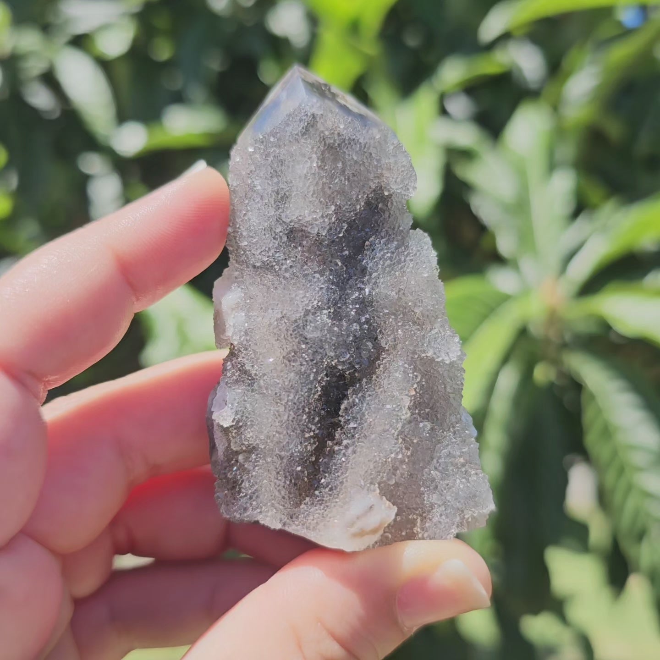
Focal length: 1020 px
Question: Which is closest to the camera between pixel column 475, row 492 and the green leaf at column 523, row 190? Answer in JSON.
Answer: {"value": "pixel column 475, row 492"}

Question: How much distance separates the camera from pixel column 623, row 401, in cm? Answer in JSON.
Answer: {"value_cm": 61.5}

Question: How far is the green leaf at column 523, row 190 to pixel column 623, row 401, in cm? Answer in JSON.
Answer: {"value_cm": 16.5}

